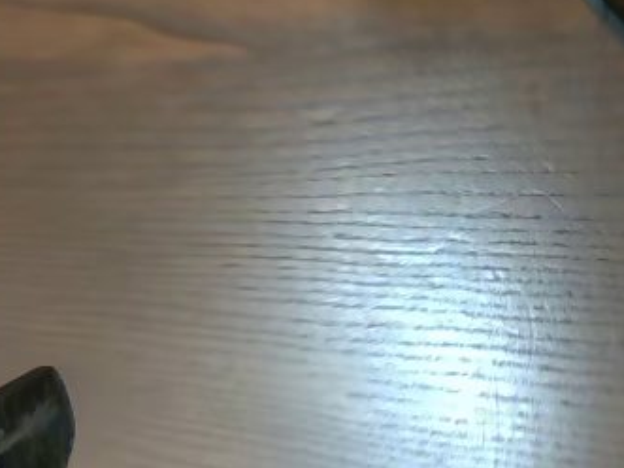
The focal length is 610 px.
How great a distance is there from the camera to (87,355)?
23.9 centimetres

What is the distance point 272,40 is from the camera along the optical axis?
166 mm

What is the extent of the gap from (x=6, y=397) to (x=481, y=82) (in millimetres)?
122

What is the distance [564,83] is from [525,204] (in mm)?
33

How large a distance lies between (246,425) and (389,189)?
0.106m

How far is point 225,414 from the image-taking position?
0.740 ft

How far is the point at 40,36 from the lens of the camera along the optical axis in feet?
0.630

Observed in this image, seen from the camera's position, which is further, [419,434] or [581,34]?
[419,434]

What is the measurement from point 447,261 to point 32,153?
0.141 metres

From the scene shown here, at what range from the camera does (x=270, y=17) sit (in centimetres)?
16.4

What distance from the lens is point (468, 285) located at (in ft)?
0.570

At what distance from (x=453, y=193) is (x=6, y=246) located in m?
0.164

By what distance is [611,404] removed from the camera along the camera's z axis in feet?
0.561

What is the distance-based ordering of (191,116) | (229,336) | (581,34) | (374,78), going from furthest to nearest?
(229,336) > (191,116) > (374,78) > (581,34)

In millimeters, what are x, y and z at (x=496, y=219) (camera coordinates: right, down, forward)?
(51, -4, 163)

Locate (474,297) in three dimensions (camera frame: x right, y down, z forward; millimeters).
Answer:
(47, 18, 174)

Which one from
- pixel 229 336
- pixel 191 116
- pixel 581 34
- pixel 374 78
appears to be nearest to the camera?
pixel 581 34

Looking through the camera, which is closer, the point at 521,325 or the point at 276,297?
the point at 521,325

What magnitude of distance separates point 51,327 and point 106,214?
5.9cm

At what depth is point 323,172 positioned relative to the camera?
0.578 feet

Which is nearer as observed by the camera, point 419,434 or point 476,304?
point 476,304

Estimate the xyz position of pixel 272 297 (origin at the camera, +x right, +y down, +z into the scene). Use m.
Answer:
(-0.012, 0.020, 0.199)

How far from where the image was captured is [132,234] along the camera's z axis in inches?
8.23
